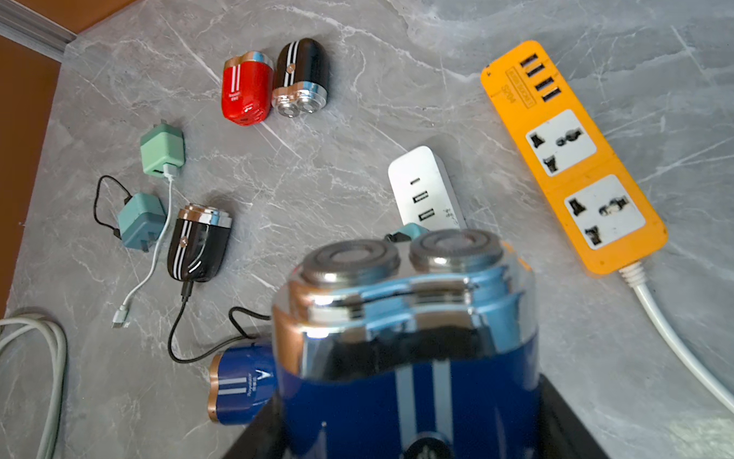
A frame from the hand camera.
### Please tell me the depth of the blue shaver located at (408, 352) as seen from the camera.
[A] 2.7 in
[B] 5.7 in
[A]

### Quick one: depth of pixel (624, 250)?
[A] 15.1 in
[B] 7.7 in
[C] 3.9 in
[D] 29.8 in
[B]

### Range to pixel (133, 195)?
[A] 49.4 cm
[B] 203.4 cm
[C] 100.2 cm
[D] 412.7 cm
[A]

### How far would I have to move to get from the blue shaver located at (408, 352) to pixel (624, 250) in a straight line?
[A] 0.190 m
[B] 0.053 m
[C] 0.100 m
[A]

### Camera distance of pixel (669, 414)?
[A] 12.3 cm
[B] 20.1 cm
[B]

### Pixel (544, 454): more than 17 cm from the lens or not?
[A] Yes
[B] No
[B]

